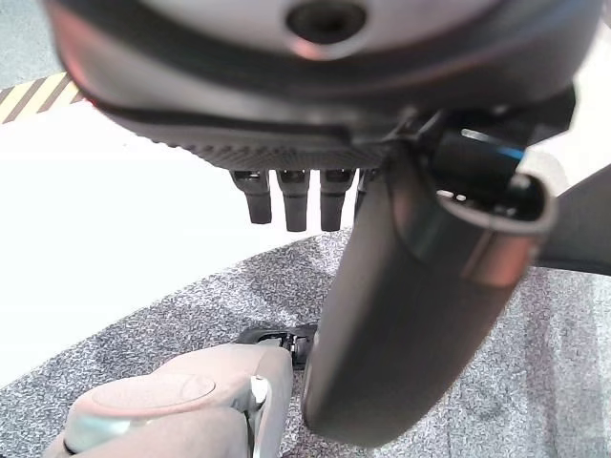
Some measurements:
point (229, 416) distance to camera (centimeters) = 16.0
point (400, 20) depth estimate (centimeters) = 4.3
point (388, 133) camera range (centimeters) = 5.8
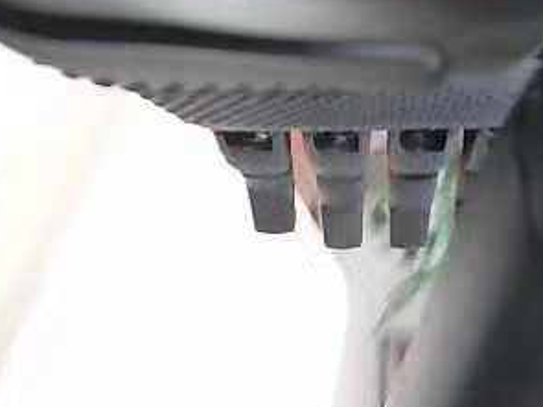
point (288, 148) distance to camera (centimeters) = 14.4
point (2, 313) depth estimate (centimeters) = 25.4
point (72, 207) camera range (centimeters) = 27.6
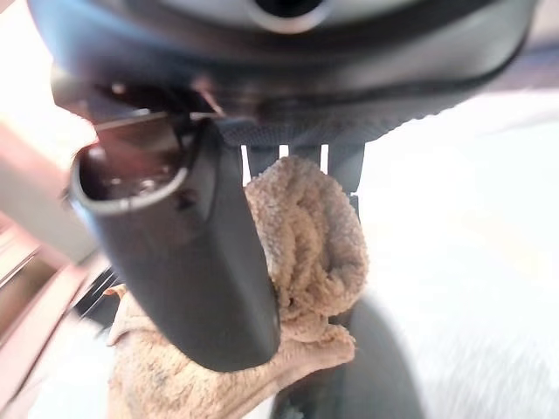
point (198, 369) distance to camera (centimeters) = 10.1
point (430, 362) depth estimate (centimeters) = 11.5
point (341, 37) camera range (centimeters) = 4.0
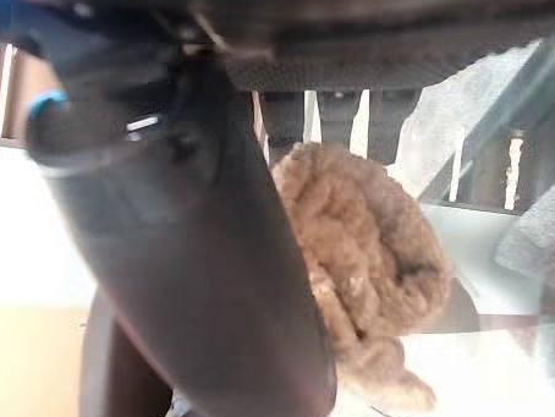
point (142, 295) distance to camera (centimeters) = 7.5
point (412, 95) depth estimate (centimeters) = 9.9
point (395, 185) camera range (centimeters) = 11.2
